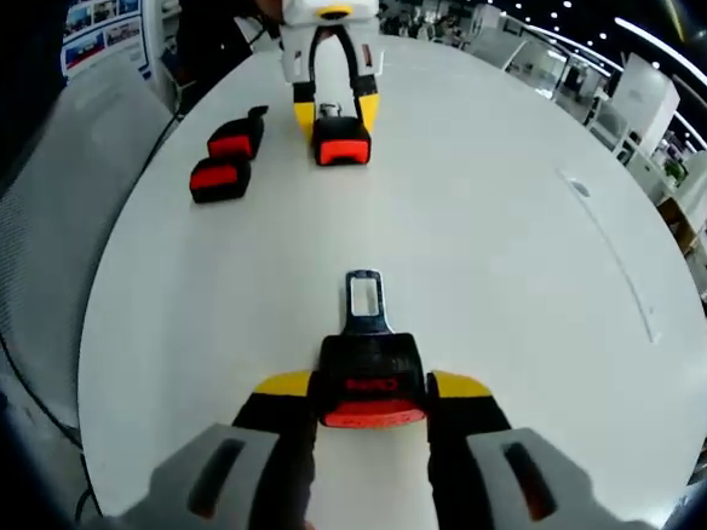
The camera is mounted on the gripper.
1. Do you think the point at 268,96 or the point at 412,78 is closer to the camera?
the point at 268,96
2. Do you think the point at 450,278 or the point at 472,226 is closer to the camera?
the point at 450,278
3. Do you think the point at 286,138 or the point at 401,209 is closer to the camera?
the point at 401,209
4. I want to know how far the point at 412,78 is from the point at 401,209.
443mm
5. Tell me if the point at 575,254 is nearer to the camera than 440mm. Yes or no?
yes
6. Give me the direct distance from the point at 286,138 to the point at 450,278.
226mm
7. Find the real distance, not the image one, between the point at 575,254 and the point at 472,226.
131mm
